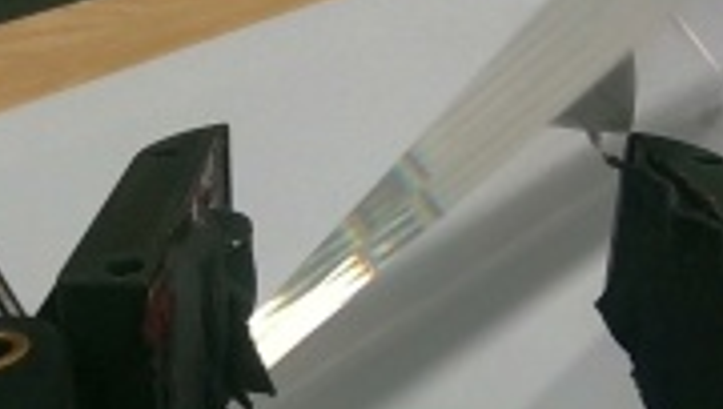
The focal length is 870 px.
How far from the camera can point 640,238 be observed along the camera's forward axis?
0.095m

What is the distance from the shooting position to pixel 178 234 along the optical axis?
85mm

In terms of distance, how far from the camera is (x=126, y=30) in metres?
0.415

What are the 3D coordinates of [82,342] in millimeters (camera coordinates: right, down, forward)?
(-24, 12, 75)

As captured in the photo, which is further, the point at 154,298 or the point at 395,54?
the point at 395,54

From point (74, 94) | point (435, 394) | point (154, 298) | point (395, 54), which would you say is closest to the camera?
point (154, 298)

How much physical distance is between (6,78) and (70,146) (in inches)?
3.18

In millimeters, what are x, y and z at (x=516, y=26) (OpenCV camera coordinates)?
(76, -89, 429)

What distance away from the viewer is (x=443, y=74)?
15.25 inches

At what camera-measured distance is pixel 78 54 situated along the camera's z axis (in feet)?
1.301

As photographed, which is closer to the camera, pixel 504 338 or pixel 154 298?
pixel 154 298

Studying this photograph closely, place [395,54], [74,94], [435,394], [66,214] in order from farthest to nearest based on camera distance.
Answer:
1. [395,54]
2. [74,94]
3. [66,214]
4. [435,394]

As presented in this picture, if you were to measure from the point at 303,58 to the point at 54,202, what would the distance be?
13.5 cm

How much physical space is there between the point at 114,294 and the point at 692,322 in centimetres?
5.4

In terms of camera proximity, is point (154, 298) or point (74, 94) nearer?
point (154, 298)

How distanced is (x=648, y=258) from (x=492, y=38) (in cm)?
33.7

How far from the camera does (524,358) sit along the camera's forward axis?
26.9cm

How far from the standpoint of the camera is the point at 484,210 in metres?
0.321

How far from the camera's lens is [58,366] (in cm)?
6.9

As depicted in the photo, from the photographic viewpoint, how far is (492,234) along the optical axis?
0.311 meters

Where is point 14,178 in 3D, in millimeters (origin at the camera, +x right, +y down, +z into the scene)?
(-122, -9, 302)

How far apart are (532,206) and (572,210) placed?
1.5 cm

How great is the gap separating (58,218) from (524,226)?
6.39 inches
